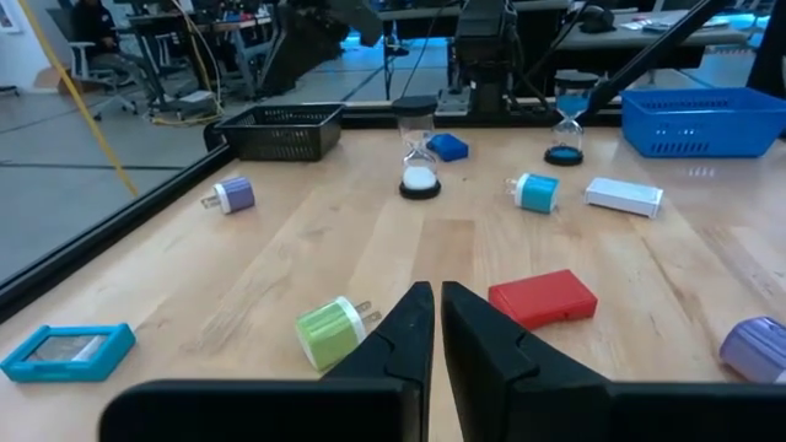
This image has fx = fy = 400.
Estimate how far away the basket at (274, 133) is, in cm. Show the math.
True span ≈ 15.9 cm
Edges: (222, 133), (339, 133)
Span in pixels = 339 − 222 = 117 px
Distance from the camera = focal length × true span / span in pixels = 400 × 15.9 / 117 = 54.4 cm
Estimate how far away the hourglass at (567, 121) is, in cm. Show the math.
True span ≈ 10.5 cm
Edges: (560, 164), (577, 71)
Span in pixels = √((577 − 560)² + (164 − 71)²) = 95 px
Distance from the camera = focal length × true span / span in pixels = 400 × 10.5 / 95 = 44.2 cm
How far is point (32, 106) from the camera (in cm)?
464.0
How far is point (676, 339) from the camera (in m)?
0.242
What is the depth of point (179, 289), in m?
0.322
